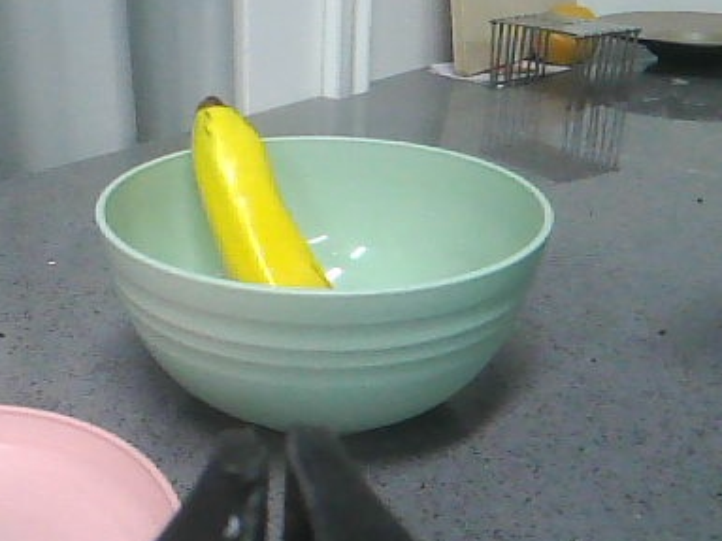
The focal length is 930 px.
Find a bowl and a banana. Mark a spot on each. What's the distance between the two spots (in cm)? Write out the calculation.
Bowl: at (426, 236), depth ≈ 47.3 cm
Banana: at (262, 245), depth ≈ 43.3 cm
Offset across the image ≈ 8.4 cm
Depth offset = 47.3 - 43.3 = 4.0 cm
Total distance = √(offset across the image² + depth offset²) = √(8.4² + 4.0²) = 9.3 cm
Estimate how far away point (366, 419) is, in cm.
36.2
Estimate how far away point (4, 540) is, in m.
0.341
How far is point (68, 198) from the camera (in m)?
0.690
